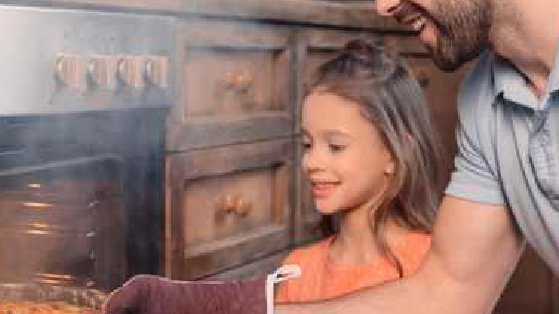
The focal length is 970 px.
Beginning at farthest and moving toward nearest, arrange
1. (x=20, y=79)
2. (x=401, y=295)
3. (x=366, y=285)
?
(x=366, y=285) → (x=401, y=295) → (x=20, y=79)

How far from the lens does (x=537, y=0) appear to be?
126 cm

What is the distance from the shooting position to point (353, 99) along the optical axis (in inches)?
68.1

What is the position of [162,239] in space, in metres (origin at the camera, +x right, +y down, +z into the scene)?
(-0.18, 0.13, 1.48)

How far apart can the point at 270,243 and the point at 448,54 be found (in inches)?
26.0

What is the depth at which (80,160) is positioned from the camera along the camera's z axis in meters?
1.28

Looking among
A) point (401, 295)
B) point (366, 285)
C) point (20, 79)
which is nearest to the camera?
point (20, 79)

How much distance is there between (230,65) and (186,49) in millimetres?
158

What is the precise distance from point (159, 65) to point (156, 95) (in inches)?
1.9

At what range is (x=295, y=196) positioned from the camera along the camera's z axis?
6.24 feet

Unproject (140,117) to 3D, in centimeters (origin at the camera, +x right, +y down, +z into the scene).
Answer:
(-20, -6, 143)

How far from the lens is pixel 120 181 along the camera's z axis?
1.38m

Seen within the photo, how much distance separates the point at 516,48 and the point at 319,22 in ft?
2.16

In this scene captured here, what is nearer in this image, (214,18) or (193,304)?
(193,304)

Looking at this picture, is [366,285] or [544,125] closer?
[544,125]

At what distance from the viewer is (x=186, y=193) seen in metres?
1.57

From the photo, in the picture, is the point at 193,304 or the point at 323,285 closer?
the point at 193,304

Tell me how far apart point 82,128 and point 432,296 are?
1.80ft

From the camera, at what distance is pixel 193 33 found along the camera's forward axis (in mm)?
1510

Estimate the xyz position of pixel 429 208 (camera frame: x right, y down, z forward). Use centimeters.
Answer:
(28, 9, 178)

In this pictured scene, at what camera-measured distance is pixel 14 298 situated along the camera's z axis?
1.24 metres

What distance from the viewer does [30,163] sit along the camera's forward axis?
3.97 feet

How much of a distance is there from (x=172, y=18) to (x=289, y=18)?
380 mm
